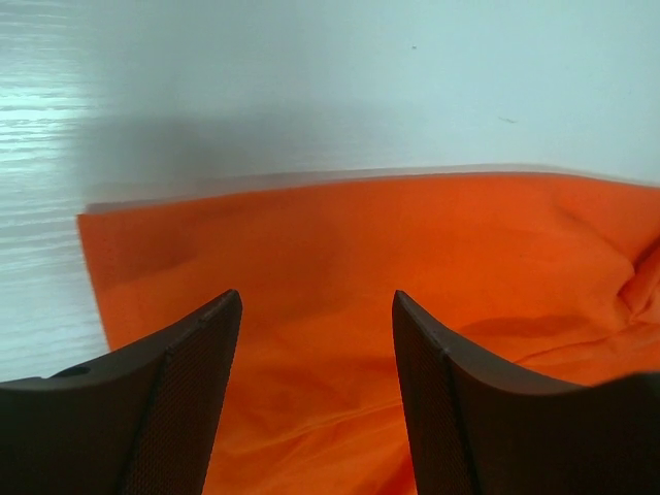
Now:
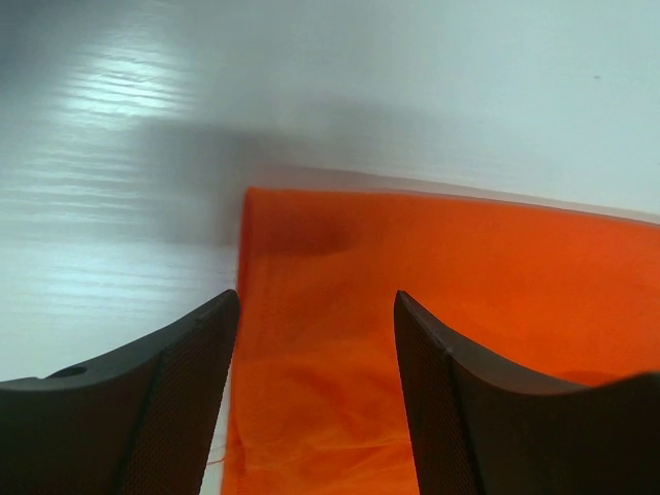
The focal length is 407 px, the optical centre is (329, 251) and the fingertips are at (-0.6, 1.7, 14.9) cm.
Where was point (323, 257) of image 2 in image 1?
[181, 266]
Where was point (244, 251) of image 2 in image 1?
[93, 275]
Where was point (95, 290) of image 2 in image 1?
out of view
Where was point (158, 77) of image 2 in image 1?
out of view
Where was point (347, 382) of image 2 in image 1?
[249, 381]
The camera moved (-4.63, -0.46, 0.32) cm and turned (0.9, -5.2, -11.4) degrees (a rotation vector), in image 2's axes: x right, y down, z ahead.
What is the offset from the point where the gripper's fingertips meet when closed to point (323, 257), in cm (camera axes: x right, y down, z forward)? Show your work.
Same point in image 1: (181, 266)
Lens distortion: small
Corrected for the turn = (181, 266) rotated by (-0.9, 5.2, 11.4) degrees = (221, 247)
Disparity in x = 221 − 323 = -102 px
Pixels from centre = 221 − 329 = -108 px
Depth = (focal length × move right − pixels from centre × move ahead) / disparity = (407 × (-4.63) − (-108) × 0.32) / (-102) = (-1884.41 − (-34.56)) / (-102) = -1849.85 / (-102) = 18.1 cm
Right of the camera = (x − centre x) × depth / focal length = (323 − 329) × 18.1 / 407 = -0.3 cm
Down from the camera = (y − centre y) × depth / focal length = (257 − 251) × 18.1 / 407 = 0.3 cm
From the fingertips = (right, down, depth) − fingertips = (-0.3, 0.3, 18.1) − (-0.6, 1.7, 14.9) = (0.3, -1.4, 3.2) cm
Is that point where the fingertips would close? no
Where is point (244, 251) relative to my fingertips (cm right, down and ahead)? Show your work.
Same point in image 1: (93, 275)
Lens distortion: small
Corrected for the turn = (93, 275) rotated by (-0.9, 5.2, 11.4) degrees = (139, 239)
Disparity in x = 139 − 244 = -105 px
Pixels from centre = 139 − 329 = -190 px
Depth = (focal length × move right − pixels from centre × move ahead) / disparity = (407 × (-4.63) − (-190) × 0.32) / (-105) = (-1884.41 − (-60.8)) / (-105) = -1823.61 / (-105) = 17.4 cm
Right of the camera = (x − centre x) × depth / focal length = (244 − 329) × 17.4 / 407 = -3.6 cm
Down from the camera = (y − centre y) × depth / focal length = (251 − 251) × 17.4 / 407 = 0.0 cm
From the fingertips = (right, down, depth) − fingertips = (-3.6, 0.0, 17.4) − (-0.6, 1.7, 14.9) = (-3.0, -1.7, 2.5) cm
Is that point where the fingertips would close? no
